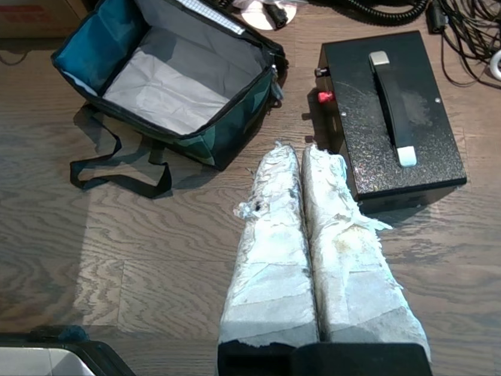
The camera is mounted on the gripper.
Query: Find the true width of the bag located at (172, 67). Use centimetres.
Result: 32.0 cm
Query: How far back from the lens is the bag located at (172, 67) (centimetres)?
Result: 75.9 cm
